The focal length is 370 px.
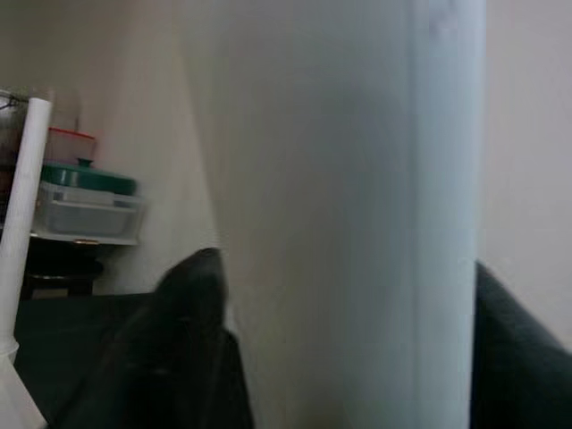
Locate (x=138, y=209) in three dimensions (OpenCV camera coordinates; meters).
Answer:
(-0.422, -0.011, 1.010)

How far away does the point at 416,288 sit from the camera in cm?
6.4

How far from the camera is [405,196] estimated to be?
0.06 meters

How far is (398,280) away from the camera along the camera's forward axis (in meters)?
0.06

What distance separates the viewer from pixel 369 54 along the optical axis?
5.3cm

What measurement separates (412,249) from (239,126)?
0.04 meters

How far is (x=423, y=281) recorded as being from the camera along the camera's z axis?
0.210 feet

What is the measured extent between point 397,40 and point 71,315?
95.4cm

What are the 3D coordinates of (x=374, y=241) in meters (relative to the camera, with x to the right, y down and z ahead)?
(0.014, 0.005, 0.060)

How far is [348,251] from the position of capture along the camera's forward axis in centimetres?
5.9

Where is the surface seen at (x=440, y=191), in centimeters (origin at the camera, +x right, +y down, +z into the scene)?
(2.5, -0.4, 6.0)

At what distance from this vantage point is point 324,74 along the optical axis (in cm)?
5.4

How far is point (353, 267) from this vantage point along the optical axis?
0.197ft

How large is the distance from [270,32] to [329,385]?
0.191ft

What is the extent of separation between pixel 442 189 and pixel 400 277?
0.64 inches

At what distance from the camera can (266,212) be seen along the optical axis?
6.1 centimetres
